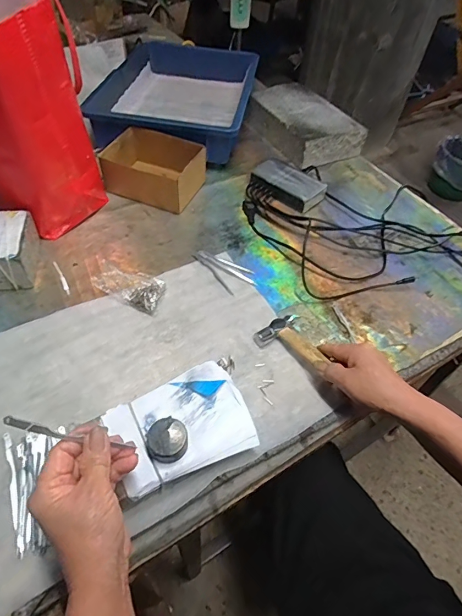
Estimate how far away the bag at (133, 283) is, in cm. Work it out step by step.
Endpoints: (98, 263), (164, 295)
Actual span ≈ 10.4 cm
Span in pixels = √((164 - 98)² + (295 - 263)²) = 73 px
Focal length ≈ 400 px
Distance from the camera = focal length × actual span / span in pixels = 400 × 10.4 / 73 = 57.0 cm
